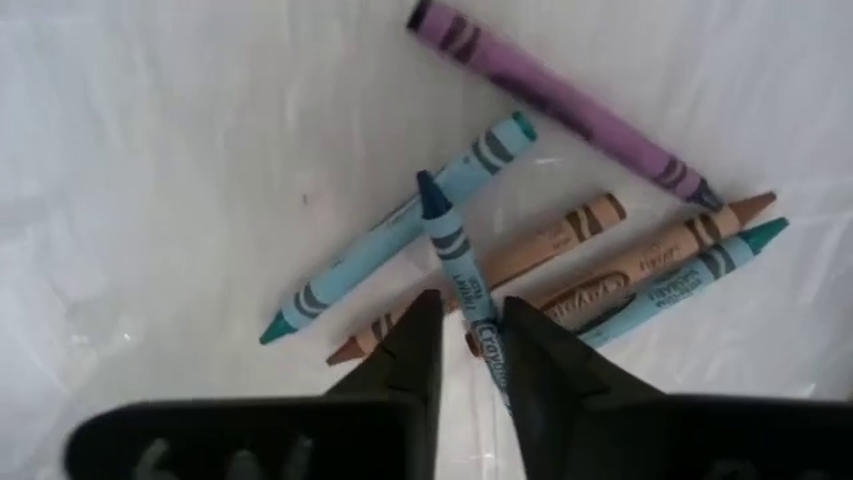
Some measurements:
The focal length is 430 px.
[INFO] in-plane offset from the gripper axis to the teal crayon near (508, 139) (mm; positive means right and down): [7, -43]
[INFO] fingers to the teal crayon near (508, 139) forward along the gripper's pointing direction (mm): 6
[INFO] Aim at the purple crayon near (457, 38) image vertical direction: up
